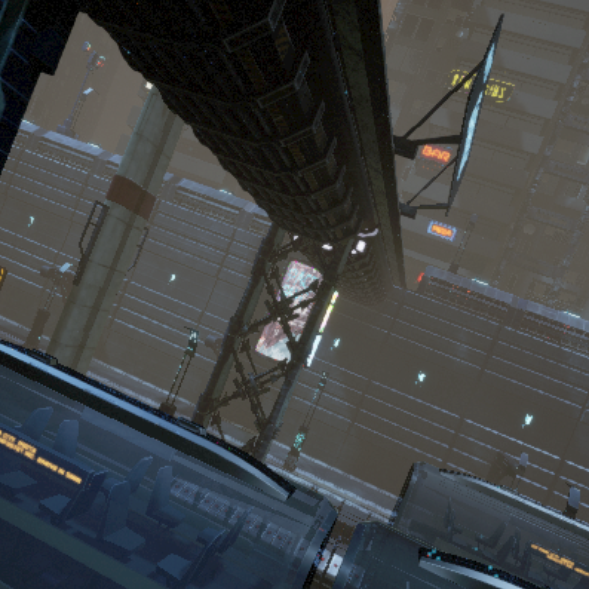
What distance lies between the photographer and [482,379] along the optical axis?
27.1m

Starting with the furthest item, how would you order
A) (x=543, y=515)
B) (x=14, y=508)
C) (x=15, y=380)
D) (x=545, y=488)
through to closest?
1. (x=545, y=488)
2. (x=15, y=380)
3. (x=543, y=515)
4. (x=14, y=508)

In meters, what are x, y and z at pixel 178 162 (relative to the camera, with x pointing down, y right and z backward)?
(-12.30, -10.81, -48.33)

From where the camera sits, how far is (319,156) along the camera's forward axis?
10.4 meters

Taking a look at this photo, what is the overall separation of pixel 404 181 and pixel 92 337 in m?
31.3

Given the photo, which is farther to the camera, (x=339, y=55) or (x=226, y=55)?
(x=339, y=55)

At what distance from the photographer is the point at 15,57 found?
426cm

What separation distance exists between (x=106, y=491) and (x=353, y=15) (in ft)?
28.3

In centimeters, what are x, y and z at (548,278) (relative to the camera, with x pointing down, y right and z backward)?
(-125, 2147, -3882)

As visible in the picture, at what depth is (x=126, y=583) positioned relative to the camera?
578 centimetres

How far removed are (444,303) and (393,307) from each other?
312 centimetres

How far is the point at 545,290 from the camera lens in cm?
3957

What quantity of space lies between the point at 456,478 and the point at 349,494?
13683 millimetres

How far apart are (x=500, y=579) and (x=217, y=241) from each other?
29.3 metres

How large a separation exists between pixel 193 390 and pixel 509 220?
1084 inches

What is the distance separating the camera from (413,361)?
28497 mm

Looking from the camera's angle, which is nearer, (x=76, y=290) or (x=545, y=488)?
(x=76, y=290)

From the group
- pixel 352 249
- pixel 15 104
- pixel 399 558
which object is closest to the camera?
pixel 15 104

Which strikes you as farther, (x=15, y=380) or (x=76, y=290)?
(x=15, y=380)

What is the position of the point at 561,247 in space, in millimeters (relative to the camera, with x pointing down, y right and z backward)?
(-3995, 23376, -40383)

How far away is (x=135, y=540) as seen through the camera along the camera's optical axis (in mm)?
6443

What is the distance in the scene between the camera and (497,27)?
10.3 m

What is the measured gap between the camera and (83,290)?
20091 mm
